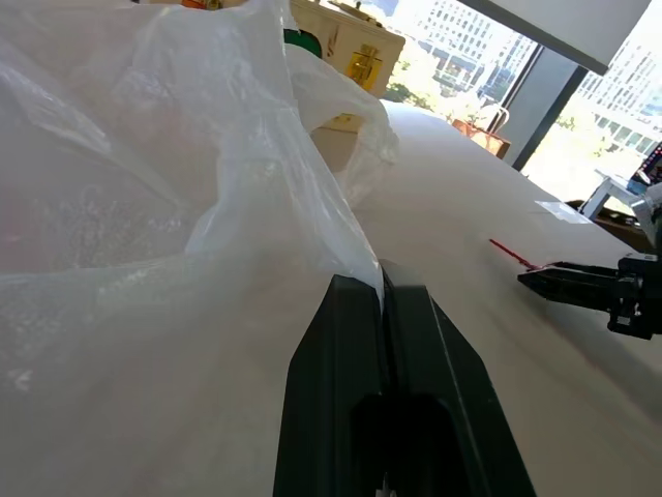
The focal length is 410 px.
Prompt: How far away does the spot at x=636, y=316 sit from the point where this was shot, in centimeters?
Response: Around 28.9 centimeters

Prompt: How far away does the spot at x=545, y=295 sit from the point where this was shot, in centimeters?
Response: Around 33.2 centimeters

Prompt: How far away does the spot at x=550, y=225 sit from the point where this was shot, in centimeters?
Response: Around 55.4 centimeters

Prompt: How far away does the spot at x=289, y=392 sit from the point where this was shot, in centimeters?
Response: Around 6.5 centimeters

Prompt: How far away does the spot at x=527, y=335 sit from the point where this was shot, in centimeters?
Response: Around 29.9 centimeters

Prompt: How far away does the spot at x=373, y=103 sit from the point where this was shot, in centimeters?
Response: Around 21.2 centimeters

